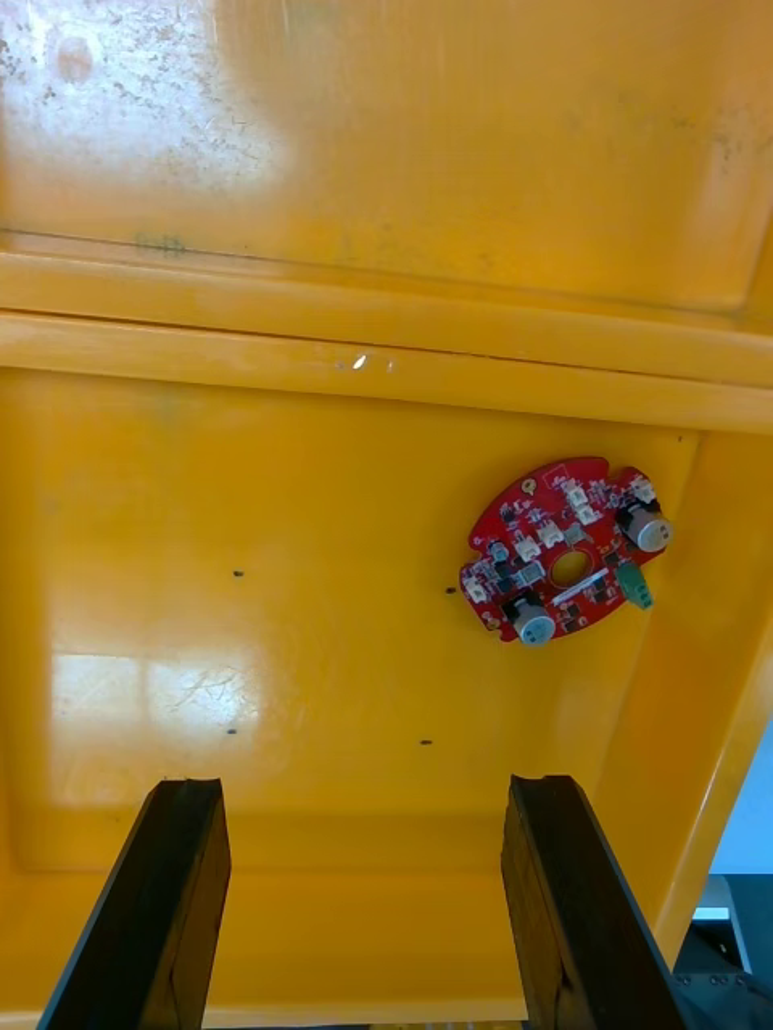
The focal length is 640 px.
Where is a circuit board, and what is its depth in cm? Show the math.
Position in the image: (522, 544)
Endpoints: (461, 583), (659, 514)
Size in the image = √((659 - 461)² + (583 - 514)²) = 210 px
Actual size ≈ 8.6 cm
Distance from the camera = focal length × actual size / size in the image = 640 × 8.6 / 210 = 26.2 cm
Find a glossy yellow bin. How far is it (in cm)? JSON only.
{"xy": [264, 348], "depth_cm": 18.0}
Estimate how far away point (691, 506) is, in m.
0.275
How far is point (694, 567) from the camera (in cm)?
27.4
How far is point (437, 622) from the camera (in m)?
0.292
